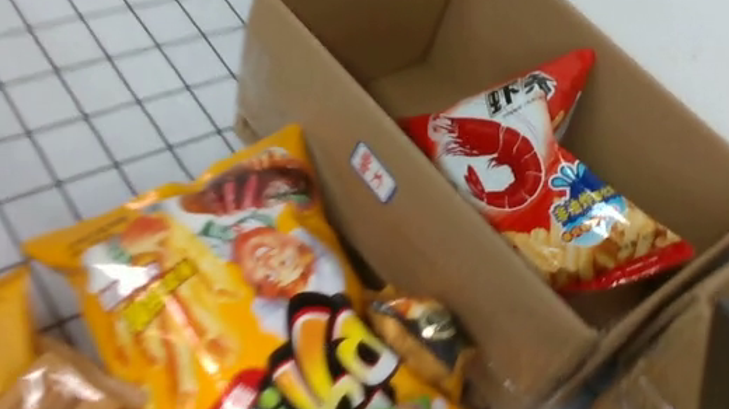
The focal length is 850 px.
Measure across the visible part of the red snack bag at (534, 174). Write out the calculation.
Actual size ≈ 16.9 cm
Opposite edges: (464, 100), (633, 279)
Size in pixels = √((633 − 464)² + (279 − 100)²) = 246 px
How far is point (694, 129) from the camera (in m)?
0.58
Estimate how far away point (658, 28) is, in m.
0.59
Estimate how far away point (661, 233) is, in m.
0.53
